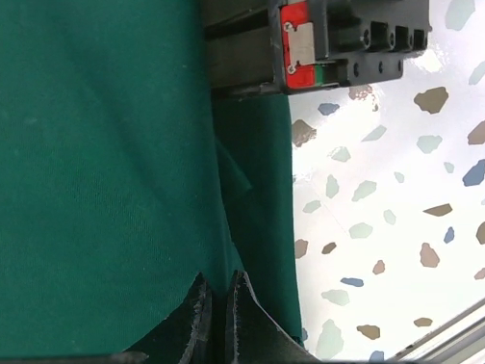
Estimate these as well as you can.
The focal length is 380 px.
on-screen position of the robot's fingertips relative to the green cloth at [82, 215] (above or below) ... below
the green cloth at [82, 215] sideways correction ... left: 7.6 cm
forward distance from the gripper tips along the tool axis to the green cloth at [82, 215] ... 4.6 cm
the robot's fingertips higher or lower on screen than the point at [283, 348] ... higher
